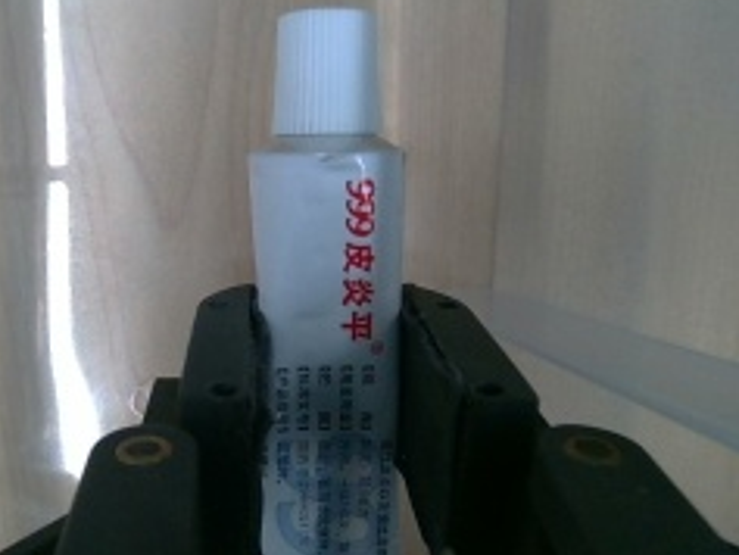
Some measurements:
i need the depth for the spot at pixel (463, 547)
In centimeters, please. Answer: Roughly 8.4 cm.
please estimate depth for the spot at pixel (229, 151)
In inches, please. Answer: Maybe 5.0 in.
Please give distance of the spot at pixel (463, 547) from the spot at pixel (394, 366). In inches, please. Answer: Roughly 1.0 in.
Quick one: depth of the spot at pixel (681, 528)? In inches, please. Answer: About 2.6 in.
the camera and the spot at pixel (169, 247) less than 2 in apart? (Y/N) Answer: N
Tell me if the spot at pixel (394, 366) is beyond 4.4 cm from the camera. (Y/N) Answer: Y
